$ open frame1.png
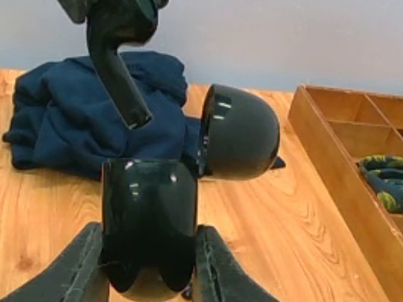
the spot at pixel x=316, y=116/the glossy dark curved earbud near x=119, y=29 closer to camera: glossy dark curved earbud near x=119, y=29
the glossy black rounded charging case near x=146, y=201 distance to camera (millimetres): 117
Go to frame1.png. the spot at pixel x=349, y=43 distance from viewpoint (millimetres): 847
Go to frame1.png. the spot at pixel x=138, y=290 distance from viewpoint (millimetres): 124
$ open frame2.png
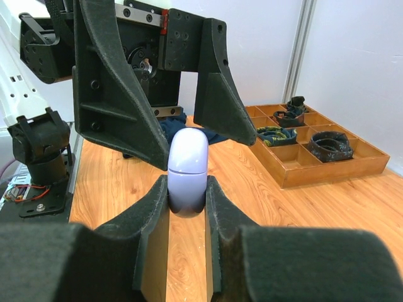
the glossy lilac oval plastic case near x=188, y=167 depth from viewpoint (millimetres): 117
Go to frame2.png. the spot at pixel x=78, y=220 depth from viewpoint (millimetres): 425
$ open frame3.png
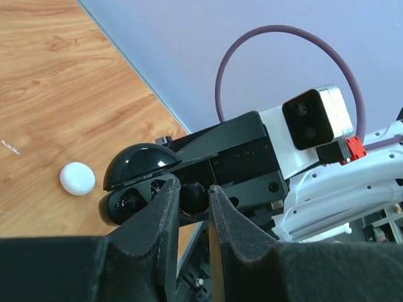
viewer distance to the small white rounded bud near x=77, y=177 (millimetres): 409
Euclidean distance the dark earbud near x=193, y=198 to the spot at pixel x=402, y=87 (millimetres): 676
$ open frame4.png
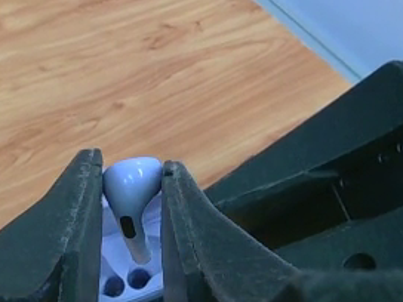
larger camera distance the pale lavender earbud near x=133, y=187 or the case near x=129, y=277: case
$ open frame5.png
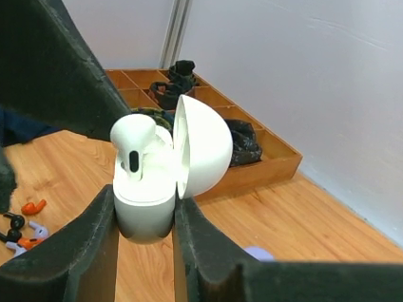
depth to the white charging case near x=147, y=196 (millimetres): 113
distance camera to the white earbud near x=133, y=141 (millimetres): 123
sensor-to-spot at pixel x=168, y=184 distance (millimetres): 118
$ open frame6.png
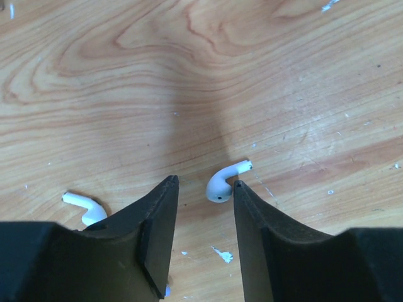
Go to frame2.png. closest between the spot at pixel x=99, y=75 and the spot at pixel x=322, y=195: spot at pixel x=99, y=75
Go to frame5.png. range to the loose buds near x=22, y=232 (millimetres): 391
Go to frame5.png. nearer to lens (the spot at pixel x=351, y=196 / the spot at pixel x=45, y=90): spot at pixel x=45, y=90
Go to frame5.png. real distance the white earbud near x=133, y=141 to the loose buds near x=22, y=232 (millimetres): 334
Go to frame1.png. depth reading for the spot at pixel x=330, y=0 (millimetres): 805
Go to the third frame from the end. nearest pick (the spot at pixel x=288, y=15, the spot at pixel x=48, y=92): spot at pixel x=48, y=92
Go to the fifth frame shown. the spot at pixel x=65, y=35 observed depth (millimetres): 130
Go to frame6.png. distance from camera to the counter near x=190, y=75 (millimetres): 135
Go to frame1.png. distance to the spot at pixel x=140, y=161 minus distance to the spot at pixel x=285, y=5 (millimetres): -672
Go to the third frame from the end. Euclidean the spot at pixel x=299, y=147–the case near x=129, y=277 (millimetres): 72
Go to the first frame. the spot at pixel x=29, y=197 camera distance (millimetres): 519
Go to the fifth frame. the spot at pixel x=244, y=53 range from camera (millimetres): 769
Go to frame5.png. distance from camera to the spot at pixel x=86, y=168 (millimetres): 519
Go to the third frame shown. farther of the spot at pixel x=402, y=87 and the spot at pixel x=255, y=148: spot at pixel x=402, y=87
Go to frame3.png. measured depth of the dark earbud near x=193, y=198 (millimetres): 142
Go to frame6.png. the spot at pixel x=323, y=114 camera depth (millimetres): 136
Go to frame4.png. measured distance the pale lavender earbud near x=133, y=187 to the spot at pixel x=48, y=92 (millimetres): 422
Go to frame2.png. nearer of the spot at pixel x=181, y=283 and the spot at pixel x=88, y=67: spot at pixel x=88, y=67
